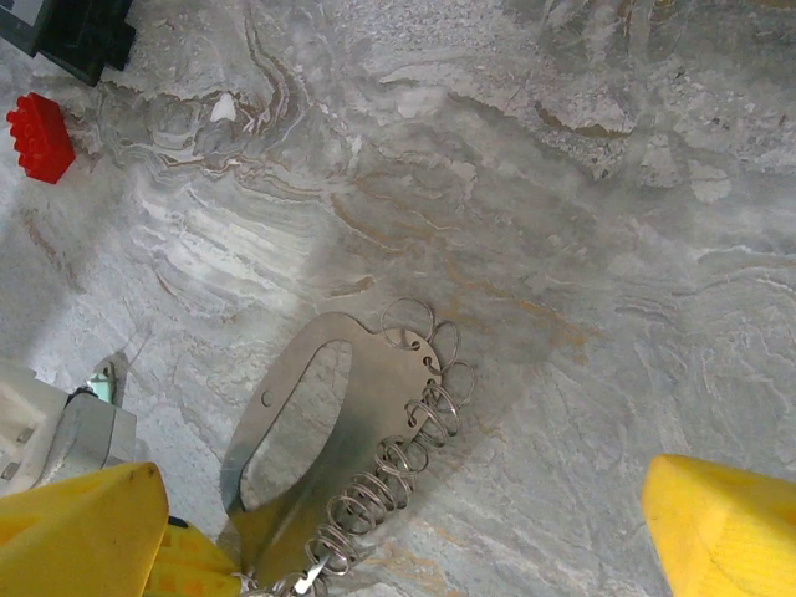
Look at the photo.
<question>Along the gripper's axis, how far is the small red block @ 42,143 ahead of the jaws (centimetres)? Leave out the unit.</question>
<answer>29.7</answer>
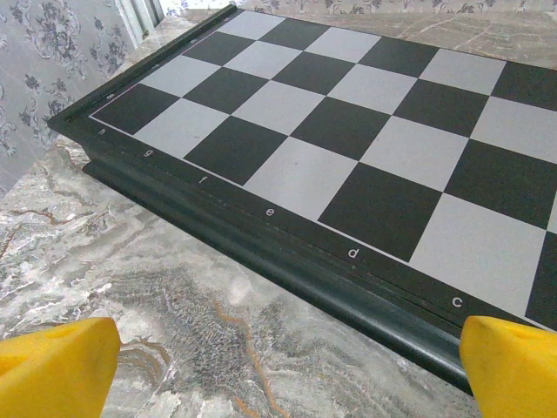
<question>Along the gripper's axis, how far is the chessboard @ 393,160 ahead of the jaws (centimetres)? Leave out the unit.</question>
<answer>8.7</answer>
